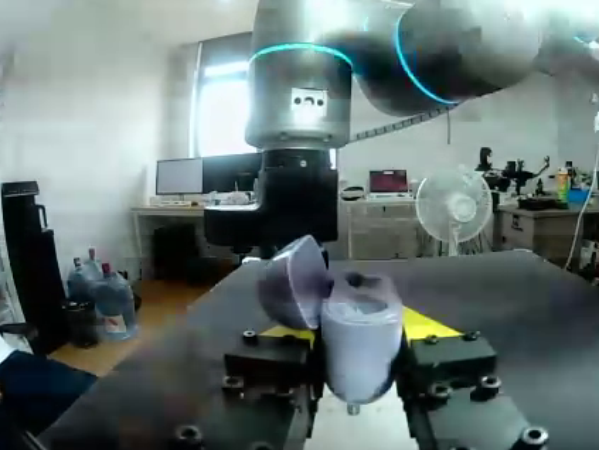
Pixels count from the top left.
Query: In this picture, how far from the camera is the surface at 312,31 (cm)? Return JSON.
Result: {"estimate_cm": 20.7}
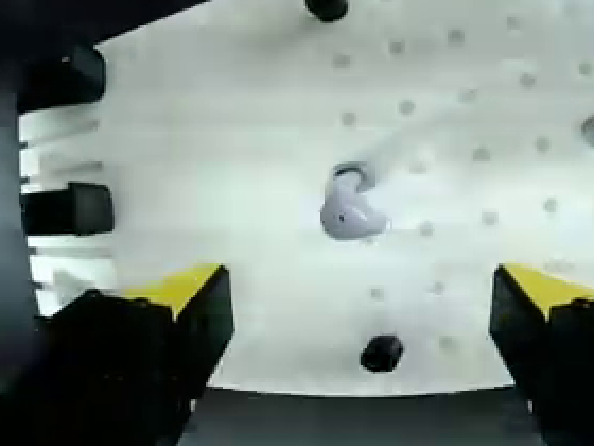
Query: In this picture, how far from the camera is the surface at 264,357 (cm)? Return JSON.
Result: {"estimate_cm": 17.1}
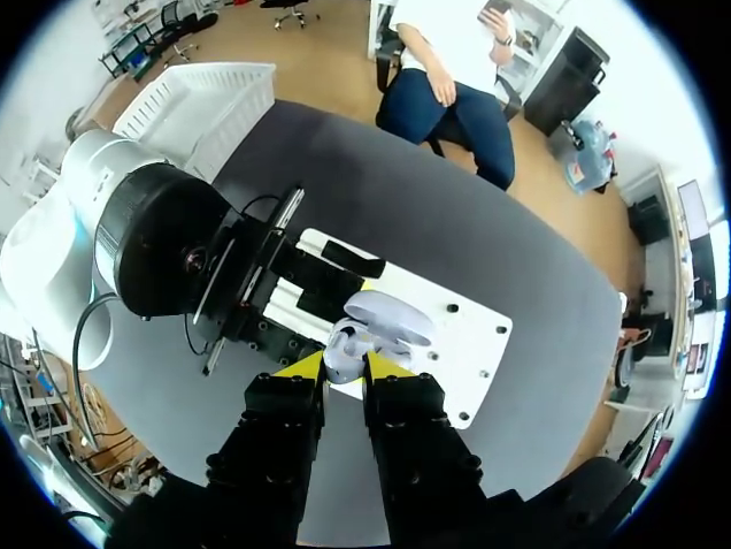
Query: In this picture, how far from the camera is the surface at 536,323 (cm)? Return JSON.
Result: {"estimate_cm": 29.3}
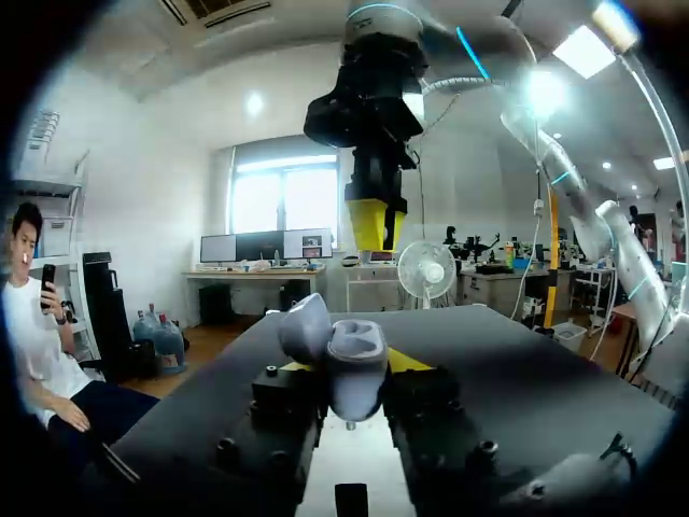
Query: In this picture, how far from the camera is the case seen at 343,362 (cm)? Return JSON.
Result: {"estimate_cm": 8.1}
